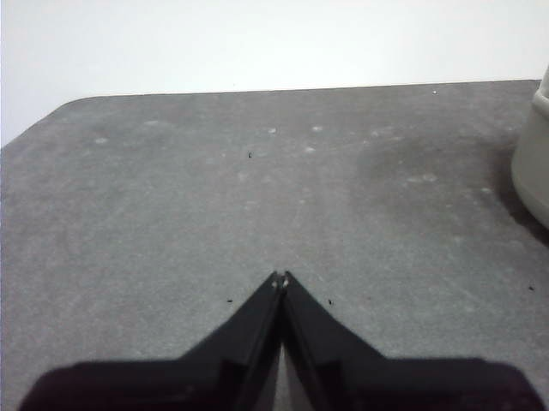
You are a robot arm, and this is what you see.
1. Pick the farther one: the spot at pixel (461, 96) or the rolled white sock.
Not in this picture
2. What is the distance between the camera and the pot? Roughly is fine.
Around 319 mm
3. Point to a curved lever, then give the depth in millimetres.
Curved lever not visible
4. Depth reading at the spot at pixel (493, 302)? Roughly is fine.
Around 272 mm
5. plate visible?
No
